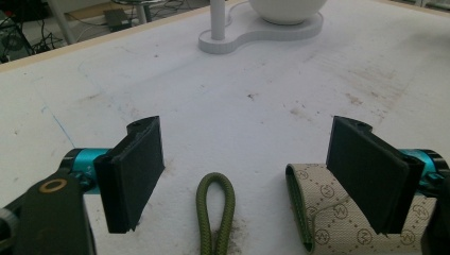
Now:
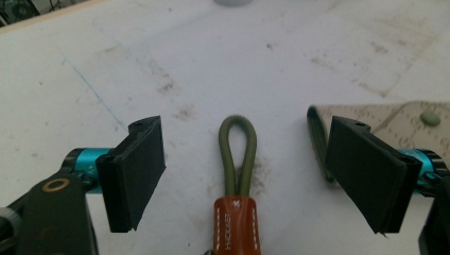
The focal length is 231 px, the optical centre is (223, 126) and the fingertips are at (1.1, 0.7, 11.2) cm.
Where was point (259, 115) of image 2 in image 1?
[238, 171]
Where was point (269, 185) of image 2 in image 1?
[246, 251]
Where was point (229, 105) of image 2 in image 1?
[209, 160]
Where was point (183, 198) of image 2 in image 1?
out of view
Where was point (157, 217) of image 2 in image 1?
out of view
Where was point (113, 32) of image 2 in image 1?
[97, 78]
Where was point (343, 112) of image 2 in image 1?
[319, 172]
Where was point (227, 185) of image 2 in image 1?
[203, 252]
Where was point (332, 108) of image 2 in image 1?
[309, 168]
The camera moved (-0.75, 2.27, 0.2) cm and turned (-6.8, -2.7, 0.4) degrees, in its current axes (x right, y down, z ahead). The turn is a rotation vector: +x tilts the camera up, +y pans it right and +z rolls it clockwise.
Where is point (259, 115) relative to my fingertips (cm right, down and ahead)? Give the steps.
In image 1: (238, 171)
Lens distortion: small
With the camera's turn undone = (238, 171) rotated by (6.8, 2.7, -0.4) degrees = (249, 143)
Shift in y = 143 - 115 = 28 px
Pixels from centre = 143 - 126 = 17 px
Depth = (focal length * move down - pixels from centre * move ahead) / shift = (231 * 2.27 - 17 * 0.2) / 28 = (524.37 - 3.4) / 28 = 520.97 / 28 = 18.6 cm
Right of the camera = (x - centre x) * depth / focal length = (259 - 223) * 18.6 / 231 = 2.9 cm
Down from the camera = (y - centre y) * depth / focal length = (115 - 126) * 18.6 / 231 = -0.9 cm
Offset = (right, down, depth) - fingertips = (2.9, -0.9, 18.6) - (1.1, 0.7, 11.2) = (1.8, -1.6, 7.4) cm
Would the fingertips close on that exact spot? no
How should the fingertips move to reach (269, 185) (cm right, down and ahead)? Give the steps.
In image 1: (246, 251)
Lens distortion: small
With the camera's turn undone = (246, 251) rotated by (6.8, 2.7, -0.4) degrees = (256, 218)
Shift in y = 218 - 185 = 33 px
Pixels from centre = 218 - 126 = 92 px
Depth = (focal length * move down - pixels from centre * move ahead) / shift = (231 * 2.27 - 92 * 0.2) / 33 = (524.37 - 18.4) / 33 = 505.97 / 33 = 15.3 cm
Right of the camera = (x - centre x) * depth / focal length = (269 - 223) * 15.3 / 231 = 3.0 cm
Down from the camera = (y - centre y) * depth / focal length = (185 - 126) * 15.3 / 231 = 3.9 cm
Offset = (right, down, depth) - fingertips = (3.0, 3.9, 15.3) - (1.1, 0.7, 11.2) = (1.9, 3.2, 4.1) cm
Would the fingertips close on that exact spot? no
